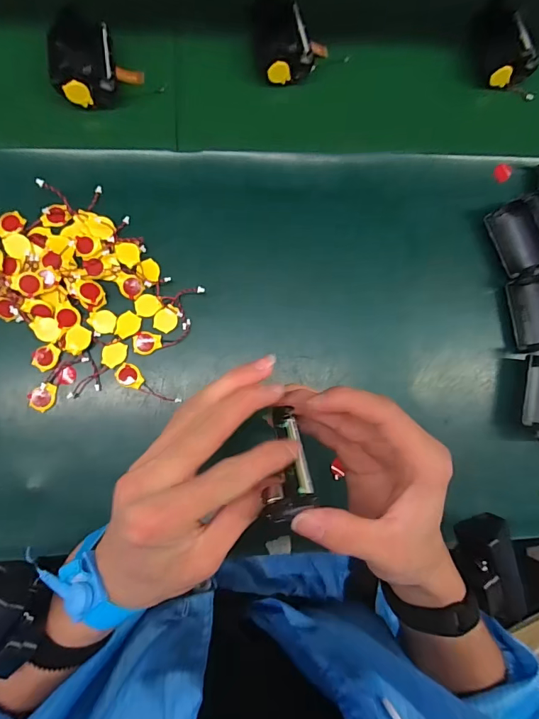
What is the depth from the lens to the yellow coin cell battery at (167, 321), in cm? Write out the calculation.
Edge pixels: (166, 306), (166, 334)
True span parallel to the image plane ≈ 2.4 cm
Apparent span = 334 - 306 = 28 px
Focal length ≈ 420 px
Distance = focal length * true span / apparent span = 420 * 2.4 / 28 = 36.0 cm
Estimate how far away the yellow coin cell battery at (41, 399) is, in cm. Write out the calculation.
Edge pixels: (43, 382), (43, 412)
True span parallel to the image plane ≈ 2.6 cm
Apparent span = 412 - 382 = 30 px
Distance = focal length * true span / apparent span = 420 * 2.6 / 30 = 36.4 cm
